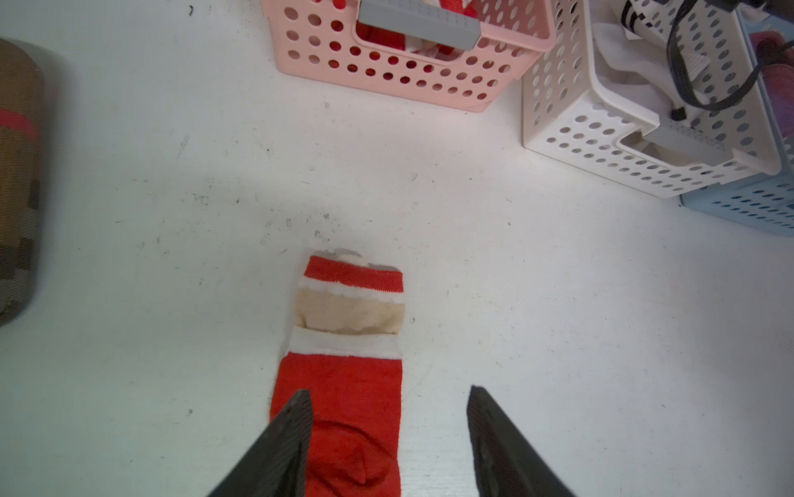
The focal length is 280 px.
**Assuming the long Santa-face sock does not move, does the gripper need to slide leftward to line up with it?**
yes

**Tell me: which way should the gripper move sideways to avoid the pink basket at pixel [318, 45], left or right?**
right

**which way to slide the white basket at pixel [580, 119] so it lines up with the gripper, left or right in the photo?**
left

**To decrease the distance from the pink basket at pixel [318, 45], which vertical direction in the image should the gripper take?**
up

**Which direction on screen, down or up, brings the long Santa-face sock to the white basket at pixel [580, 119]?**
up

